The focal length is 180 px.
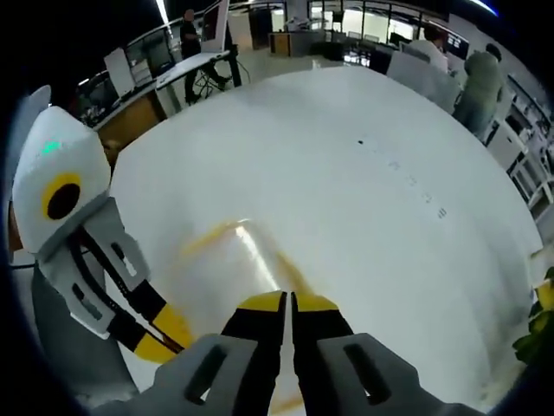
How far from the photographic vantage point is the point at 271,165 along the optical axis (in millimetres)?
309

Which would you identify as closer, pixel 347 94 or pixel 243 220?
pixel 243 220

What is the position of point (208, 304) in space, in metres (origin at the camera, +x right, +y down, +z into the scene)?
(-0.096, 0.118, 0.197)

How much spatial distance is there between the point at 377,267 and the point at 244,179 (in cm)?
24.1

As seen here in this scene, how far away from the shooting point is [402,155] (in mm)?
307

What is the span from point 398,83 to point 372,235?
842 mm

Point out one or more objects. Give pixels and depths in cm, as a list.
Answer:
- container (232, 260): 22.7 cm

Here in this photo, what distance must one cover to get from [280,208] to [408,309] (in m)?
0.23

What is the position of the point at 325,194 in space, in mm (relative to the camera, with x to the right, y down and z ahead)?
(62, -25, 269)

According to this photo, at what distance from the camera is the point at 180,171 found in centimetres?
32.8

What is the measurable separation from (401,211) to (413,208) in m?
0.03

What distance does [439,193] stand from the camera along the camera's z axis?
254 mm

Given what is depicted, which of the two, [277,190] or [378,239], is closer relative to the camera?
[378,239]

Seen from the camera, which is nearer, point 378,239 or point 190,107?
point 378,239

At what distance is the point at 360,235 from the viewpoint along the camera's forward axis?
231 mm

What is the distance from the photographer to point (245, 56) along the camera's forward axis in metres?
3.44

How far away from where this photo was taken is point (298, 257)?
0.22m

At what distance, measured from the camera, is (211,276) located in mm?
217
